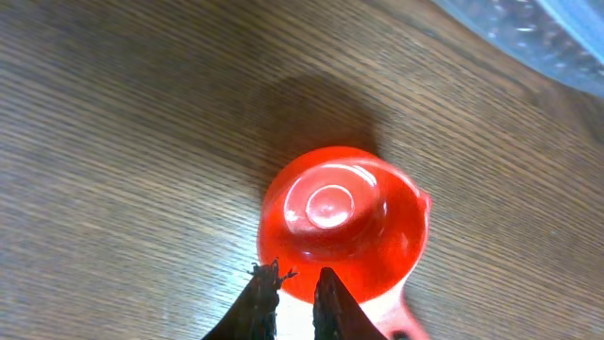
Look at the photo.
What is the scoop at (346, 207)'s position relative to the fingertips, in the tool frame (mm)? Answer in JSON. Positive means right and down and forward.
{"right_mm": 19, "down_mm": -7, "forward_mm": 33}

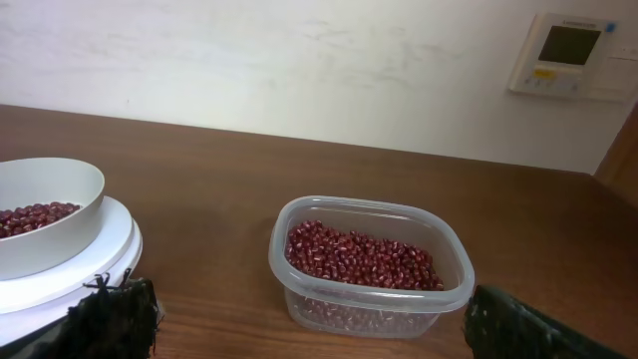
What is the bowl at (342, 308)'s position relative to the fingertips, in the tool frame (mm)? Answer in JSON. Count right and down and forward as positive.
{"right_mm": 19, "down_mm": 117, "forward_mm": 108}

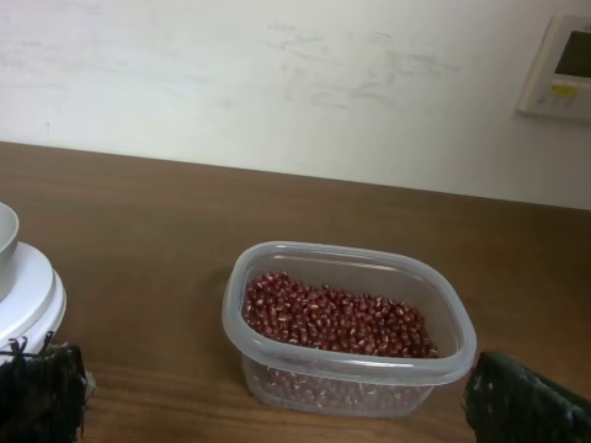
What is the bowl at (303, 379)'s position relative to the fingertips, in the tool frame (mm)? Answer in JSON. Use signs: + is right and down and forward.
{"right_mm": 12, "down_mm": 117, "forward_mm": 109}

